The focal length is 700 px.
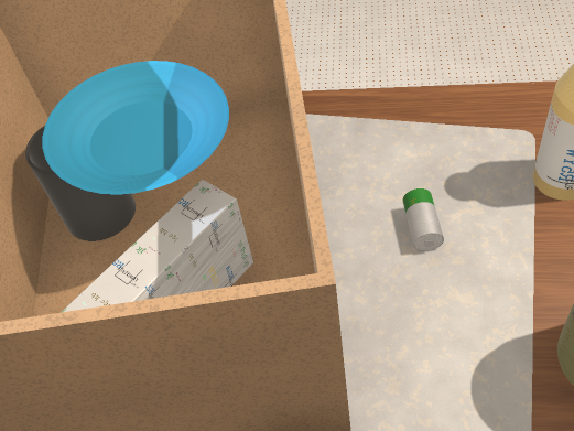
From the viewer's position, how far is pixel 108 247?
639 millimetres

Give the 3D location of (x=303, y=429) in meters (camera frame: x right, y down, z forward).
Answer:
(0.011, 0.144, 0.469)

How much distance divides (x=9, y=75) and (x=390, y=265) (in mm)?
380

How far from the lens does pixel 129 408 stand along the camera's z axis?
415mm

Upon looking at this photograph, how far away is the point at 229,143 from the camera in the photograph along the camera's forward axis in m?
0.70

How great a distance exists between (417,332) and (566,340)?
11.3 cm

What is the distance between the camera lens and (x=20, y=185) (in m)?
0.62

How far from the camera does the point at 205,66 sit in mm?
690

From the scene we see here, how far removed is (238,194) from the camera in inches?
26.03

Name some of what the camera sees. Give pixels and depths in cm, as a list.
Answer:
- battery [422,219]: 59.1 cm
- plate [136,127]: 59.1 cm

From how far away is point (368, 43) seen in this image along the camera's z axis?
2.25 meters

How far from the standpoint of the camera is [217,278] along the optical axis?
573mm

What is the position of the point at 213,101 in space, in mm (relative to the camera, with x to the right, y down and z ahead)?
(-61, -94, 584)
